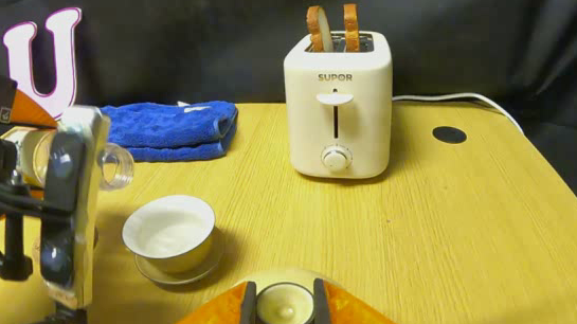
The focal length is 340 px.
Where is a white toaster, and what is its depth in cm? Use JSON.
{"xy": [340, 83], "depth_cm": 34.7}
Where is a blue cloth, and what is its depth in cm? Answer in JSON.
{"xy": [165, 132], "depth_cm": 50.9}
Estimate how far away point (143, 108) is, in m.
0.656
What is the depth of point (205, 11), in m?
0.587
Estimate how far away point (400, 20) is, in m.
0.518
